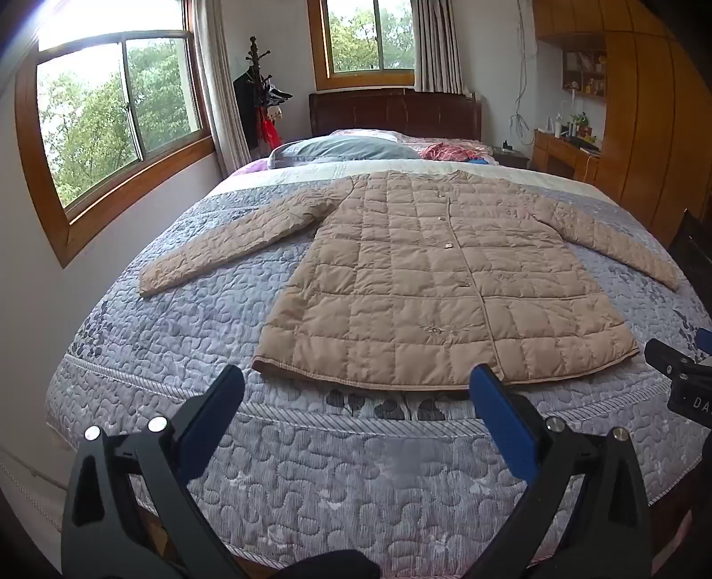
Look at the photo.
Does the camera see the point at 310,352 at a greater distance than the point at 517,403? Return JSON.
Answer: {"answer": true}
Does the camera see the point at 501,103 at a greater distance than the point at 319,511? Return JSON.
Answer: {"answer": true}
Does the camera see the point at 170,262 at a greater distance than the point at 402,415? Return JSON.
Answer: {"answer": true}
